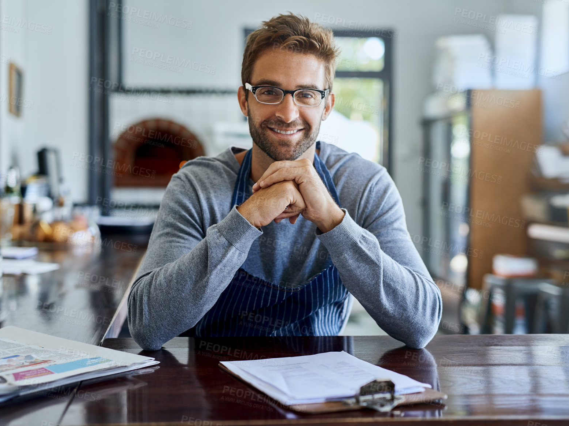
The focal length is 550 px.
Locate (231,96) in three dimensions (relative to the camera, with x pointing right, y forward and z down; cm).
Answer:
(-49, 503, -106)

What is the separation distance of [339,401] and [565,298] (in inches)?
107

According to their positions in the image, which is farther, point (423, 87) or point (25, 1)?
point (423, 87)

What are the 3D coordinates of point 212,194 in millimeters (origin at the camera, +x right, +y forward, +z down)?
(-173, 1321, -44)

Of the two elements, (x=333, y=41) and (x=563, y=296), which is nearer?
(x=333, y=41)

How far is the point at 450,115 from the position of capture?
4585 millimetres

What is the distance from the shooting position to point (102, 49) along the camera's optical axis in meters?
4.90

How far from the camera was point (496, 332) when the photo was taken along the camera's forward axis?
144 inches

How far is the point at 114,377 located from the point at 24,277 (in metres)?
1.18

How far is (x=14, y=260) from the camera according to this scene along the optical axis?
7.21 feet

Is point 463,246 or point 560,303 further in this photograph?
point 463,246

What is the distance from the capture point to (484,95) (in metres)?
4.18

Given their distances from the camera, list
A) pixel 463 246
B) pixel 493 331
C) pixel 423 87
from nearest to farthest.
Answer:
pixel 493 331
pixel 463 246
pixel 423 87

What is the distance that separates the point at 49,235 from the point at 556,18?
12.7 feet

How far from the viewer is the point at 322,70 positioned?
134 centimetres

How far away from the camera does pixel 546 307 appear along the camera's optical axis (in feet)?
10.5

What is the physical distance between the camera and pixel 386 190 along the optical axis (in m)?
1.37

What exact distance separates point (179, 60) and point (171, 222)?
413 cm

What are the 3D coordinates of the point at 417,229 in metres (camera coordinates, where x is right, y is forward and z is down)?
(1.30, 5.40, 0.16)

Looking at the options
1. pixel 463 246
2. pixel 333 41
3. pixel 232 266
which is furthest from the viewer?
pixel 463 246

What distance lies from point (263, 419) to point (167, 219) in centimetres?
67

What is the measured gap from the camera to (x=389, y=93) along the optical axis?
5369mm

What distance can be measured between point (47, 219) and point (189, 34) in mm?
2870
